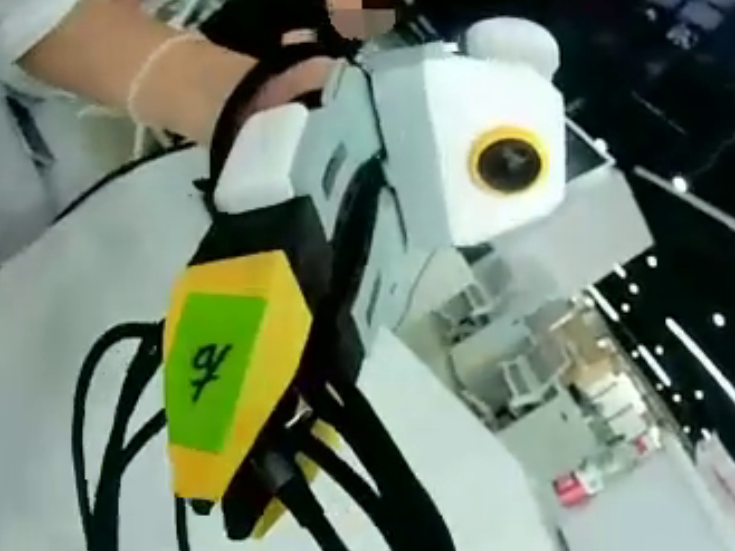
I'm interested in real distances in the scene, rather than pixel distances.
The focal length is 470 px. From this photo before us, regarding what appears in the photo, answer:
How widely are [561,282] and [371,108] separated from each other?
496.8 cm

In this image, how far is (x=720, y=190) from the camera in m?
3.084

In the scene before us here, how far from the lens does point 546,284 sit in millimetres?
4479

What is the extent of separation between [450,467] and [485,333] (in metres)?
3.352

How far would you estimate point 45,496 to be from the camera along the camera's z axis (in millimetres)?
138

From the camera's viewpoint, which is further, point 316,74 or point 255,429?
point 316,74

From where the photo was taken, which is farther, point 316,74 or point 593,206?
point 593,206

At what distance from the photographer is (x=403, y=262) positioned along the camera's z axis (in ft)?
0.574

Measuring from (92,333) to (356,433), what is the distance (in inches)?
7.20

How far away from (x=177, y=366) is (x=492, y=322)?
386.2cm

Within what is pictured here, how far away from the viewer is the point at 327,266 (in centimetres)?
11.0

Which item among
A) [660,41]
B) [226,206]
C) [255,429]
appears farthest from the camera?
[660,41]

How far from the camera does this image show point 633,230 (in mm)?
4597

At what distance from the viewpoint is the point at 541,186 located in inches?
5.85

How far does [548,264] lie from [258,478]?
4871mm

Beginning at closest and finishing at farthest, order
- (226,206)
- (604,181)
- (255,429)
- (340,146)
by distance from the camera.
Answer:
(255,429) → (226,206) → (340,146) → (604,181)

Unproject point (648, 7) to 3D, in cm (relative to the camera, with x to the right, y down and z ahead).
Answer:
(45.1, -50.1, 62.0)

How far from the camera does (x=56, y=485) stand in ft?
0.476

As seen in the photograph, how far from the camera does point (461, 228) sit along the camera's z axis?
160 mm

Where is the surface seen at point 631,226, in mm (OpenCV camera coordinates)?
(2810, -649, 4570)

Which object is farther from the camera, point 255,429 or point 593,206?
point 593,206

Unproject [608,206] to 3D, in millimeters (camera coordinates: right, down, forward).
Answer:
(2465, -821, 4468)
